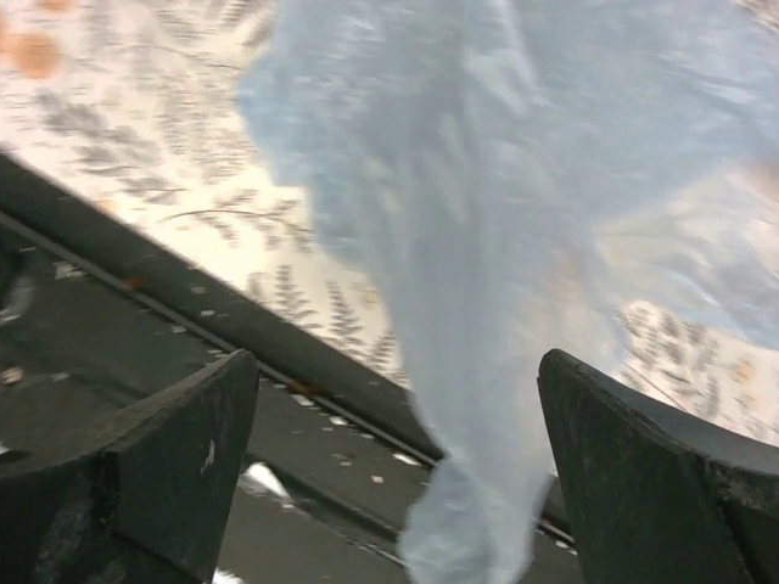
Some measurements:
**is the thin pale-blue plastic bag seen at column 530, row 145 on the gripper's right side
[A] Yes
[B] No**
[A] Yes

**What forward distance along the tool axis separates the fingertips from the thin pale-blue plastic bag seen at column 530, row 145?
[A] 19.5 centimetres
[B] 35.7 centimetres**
[A] 19.5 centimetres

